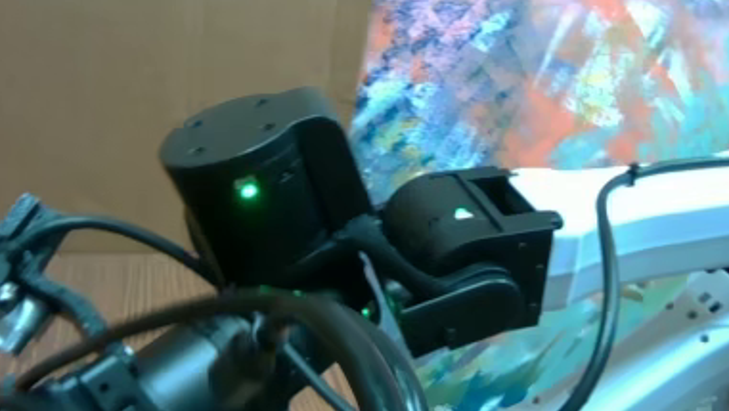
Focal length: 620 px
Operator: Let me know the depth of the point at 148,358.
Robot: approx. 23.6 cm
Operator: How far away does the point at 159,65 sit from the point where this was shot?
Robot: approx. 74.7 cm
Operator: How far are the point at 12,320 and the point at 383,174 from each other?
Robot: approx. 69.4 cm
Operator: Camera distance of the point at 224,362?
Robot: approx. 24.2 cm
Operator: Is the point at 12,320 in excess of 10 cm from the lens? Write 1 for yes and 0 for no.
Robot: 1
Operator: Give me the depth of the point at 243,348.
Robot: approx. 24.5 cm
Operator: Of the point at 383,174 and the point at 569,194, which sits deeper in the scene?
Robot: the point at 383,174
